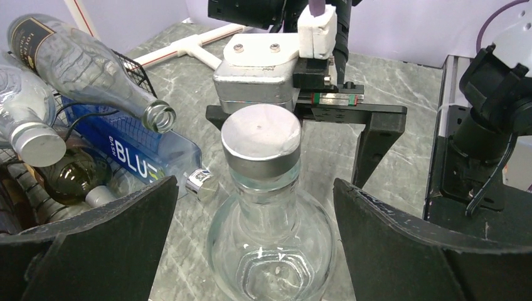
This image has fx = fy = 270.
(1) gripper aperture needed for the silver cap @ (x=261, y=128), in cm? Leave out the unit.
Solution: 3.0
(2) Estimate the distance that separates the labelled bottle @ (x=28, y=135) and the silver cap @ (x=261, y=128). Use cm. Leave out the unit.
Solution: 23.3
